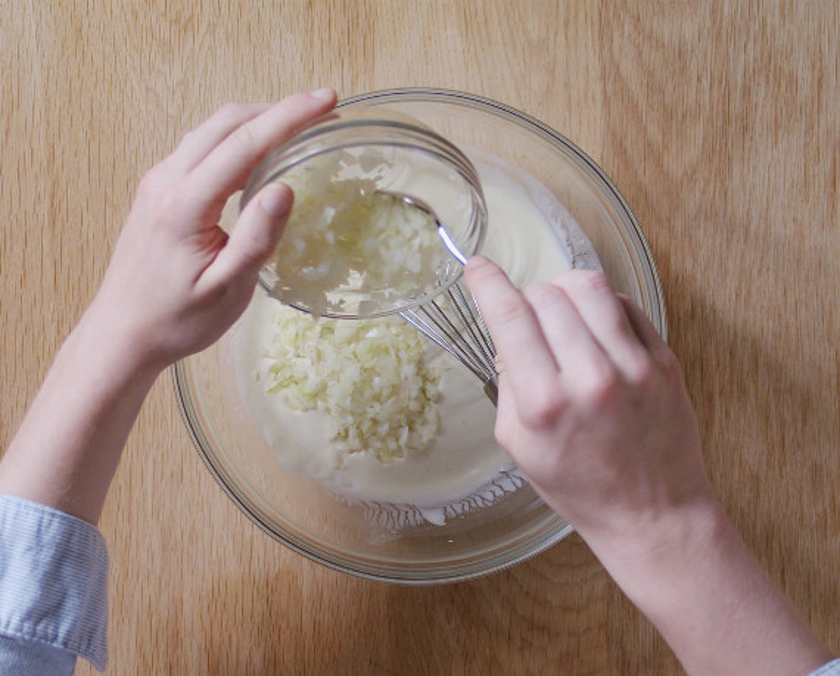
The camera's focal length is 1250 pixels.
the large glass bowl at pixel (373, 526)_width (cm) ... 25.9
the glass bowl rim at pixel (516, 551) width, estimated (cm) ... 25.1
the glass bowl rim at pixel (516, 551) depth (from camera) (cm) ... 63.9
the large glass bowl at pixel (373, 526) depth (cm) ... 66.7
